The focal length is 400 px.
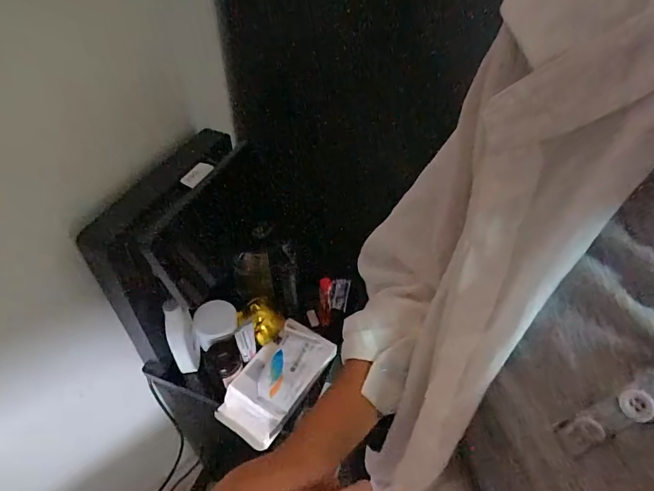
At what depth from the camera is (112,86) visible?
621mm

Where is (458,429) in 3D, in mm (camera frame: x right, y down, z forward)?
(84, 117, 256)

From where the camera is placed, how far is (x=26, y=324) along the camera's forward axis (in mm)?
600

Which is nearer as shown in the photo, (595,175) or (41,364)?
(595,175)

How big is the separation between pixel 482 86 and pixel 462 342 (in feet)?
0.528

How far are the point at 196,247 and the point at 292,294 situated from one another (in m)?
0.218

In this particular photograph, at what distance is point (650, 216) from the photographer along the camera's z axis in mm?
167

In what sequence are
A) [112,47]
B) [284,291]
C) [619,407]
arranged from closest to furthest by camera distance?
[619,407], [112,47], [284,291]

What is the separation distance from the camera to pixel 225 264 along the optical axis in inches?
28.68

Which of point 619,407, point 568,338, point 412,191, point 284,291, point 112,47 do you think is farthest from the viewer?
point 284,291

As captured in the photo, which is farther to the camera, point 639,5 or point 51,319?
point 51,319

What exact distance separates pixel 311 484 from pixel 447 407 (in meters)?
0.104

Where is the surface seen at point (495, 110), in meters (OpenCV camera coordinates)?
(0.084, -0.068, 0.201)

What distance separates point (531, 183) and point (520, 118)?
32mm

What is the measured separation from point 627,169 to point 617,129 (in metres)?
0.018

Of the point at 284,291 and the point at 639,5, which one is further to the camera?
the point at 284,291

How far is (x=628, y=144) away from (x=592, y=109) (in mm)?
22

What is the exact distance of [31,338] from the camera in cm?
60.1

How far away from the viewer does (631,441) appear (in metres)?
0.164

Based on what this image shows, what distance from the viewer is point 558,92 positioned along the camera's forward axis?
186 mm

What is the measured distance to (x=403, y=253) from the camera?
15.05 inches

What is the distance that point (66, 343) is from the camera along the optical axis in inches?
25.04

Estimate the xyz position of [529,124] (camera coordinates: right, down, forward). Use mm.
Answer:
(98, -58, 195)
